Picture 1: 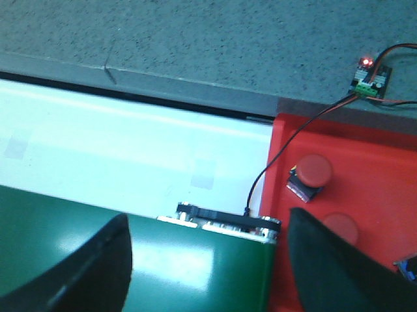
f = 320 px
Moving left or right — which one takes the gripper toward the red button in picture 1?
right
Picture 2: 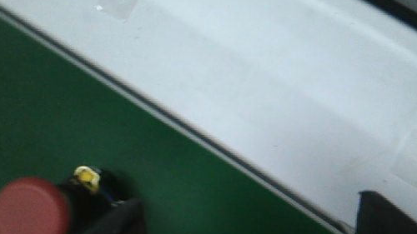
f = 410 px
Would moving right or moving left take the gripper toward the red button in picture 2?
left
